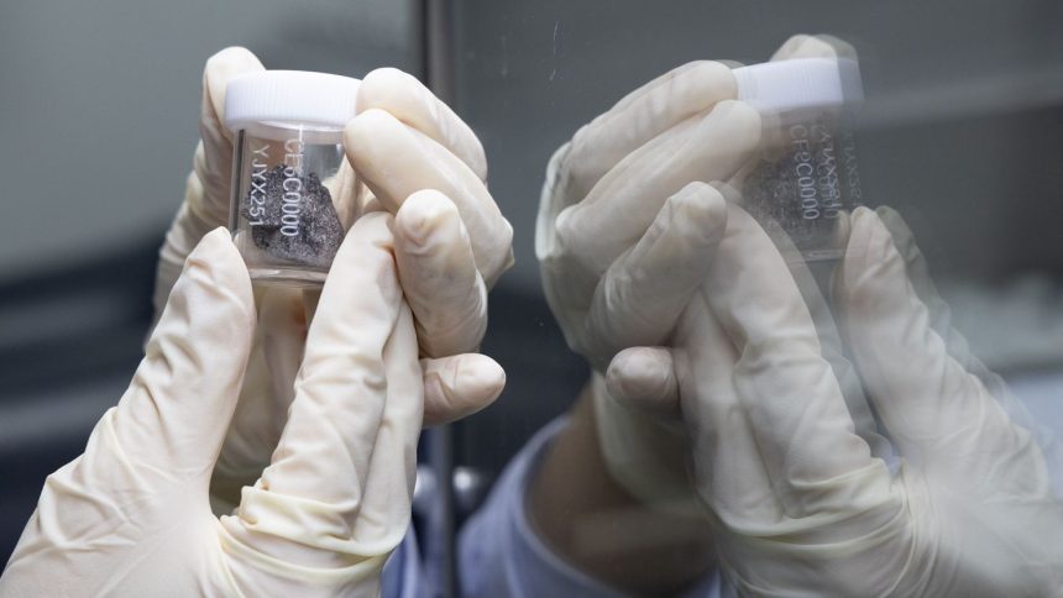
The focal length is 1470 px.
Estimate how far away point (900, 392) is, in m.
0.401
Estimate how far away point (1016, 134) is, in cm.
39.0
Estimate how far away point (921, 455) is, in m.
0.400
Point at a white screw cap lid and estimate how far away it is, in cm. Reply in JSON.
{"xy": [291, 99], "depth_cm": 42.4}
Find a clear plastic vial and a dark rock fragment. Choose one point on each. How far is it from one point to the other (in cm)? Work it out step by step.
Clear plastic vial: pixel (287, 172), depth ~ 43.4 cm
Dark rock fragment: pixel (308, 226), depth ~ 43.5 cm
Offset in the image plane ~ 1.7 cm
Depth offset = 43.5 - 43.4 = 0.1 cm
Total distance = sqrt(offset in the image plane**2 + depth offset**2) = sqrt(1.7**2 + 0.1**2) = 1.7 cm
